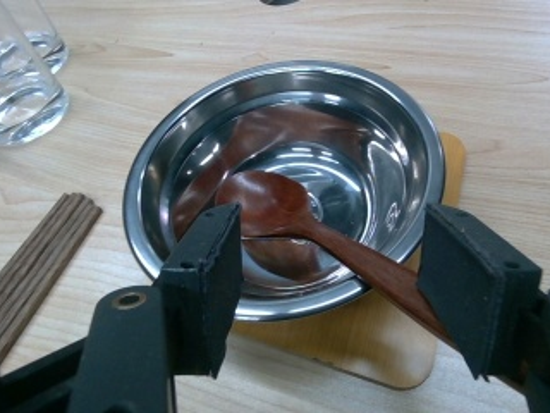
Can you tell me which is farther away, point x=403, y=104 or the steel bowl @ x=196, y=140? The steel bowl @ x=196, y=140.
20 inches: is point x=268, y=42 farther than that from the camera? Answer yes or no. No.
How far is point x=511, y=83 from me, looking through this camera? 8.8 inches.
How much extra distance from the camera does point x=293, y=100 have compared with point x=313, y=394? 1.8 inches.
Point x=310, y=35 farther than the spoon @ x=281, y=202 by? 4.6 inches.
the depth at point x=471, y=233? 3.1 inches.
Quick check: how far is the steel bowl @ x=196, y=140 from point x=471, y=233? 5.9 inches.
